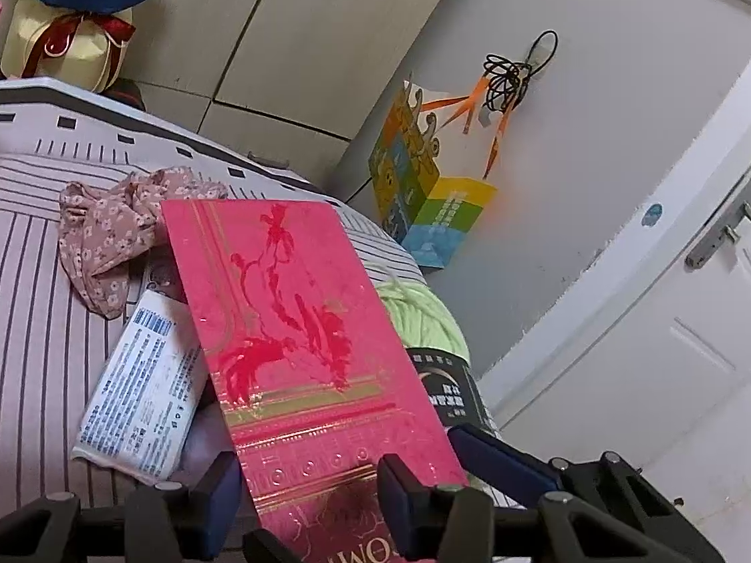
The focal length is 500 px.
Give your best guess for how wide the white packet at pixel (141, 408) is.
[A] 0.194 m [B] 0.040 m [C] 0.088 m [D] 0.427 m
[B] 0.040 m
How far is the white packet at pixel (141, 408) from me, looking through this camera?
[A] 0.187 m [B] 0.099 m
[A] 0.187 m
